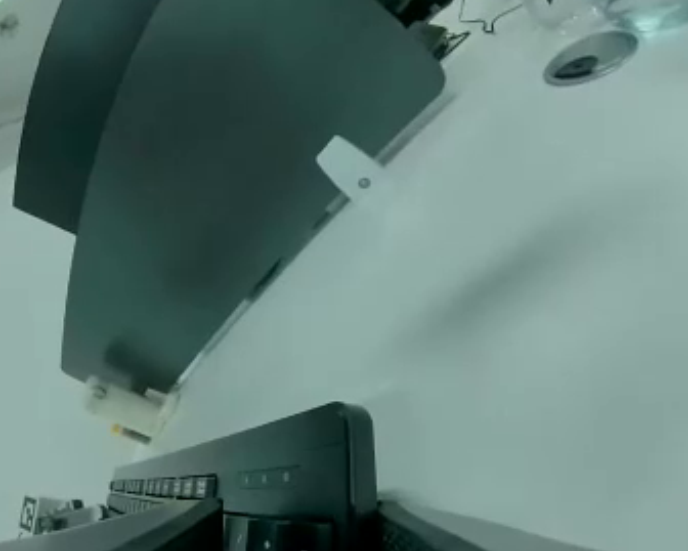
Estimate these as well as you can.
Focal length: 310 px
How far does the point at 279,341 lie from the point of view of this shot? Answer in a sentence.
From the look of it, the point at 279,341 is 11.9 inches from the camera.
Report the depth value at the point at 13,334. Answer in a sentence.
The estimated depth of the point at 13,334 from the camera is 31.3 inches.
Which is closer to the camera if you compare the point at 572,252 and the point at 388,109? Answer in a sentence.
In the depth comparison of the point at 572,252 and the point at 388,109, the closer one is the point at 572,252.
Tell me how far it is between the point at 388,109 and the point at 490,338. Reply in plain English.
Straight-line distance, the point at 388,109 to the point at 490,338: 9.4 inches.
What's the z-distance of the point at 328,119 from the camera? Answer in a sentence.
From the lens, the point at 328,119 is about 11.5 inches away.
